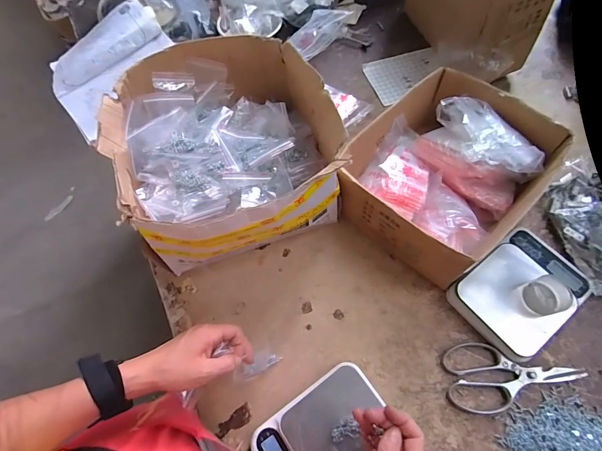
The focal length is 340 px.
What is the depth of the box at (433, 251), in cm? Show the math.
Opposite edges: (504, 91), (386, 249)
Actual size across the line of sight ≈ 35.0 cm
Apparent size = √((504 − 386)² + (249 − 91)²) = 197 px
Distance from the camera = focal length × actual size ÷ apparent size = 340 × 35.0 ÷ 197 = 60.4 cm
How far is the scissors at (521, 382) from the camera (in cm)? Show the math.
Opposite edges: (455, 345), (581, 378)
Actual size across the line of sight ≈ 19.4 cm
Apparent size = √((581 − 455)² + (378 − 345)²) = 130 px
Distance from the camera = focal length × actual size ÷ apparent size = 340 × 19.4 ÷ 130 = 50.7 cm
